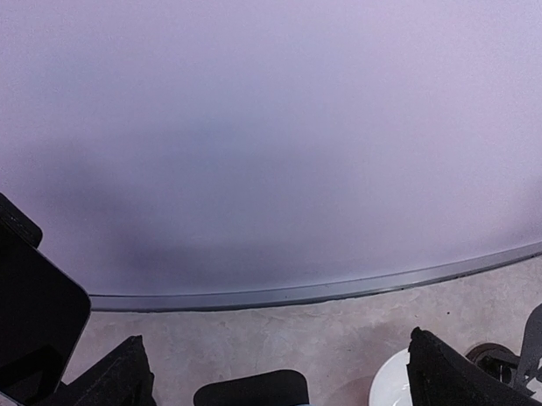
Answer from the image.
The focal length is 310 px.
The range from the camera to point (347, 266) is 37.7 cm.
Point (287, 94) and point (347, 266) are 23.1 cm apart.
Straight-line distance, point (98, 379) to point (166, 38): 22.2 cm.
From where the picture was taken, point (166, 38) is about 20.2 cm away.
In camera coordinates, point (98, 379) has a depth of 6.5 cm.
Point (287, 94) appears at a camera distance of 24.0 cm.
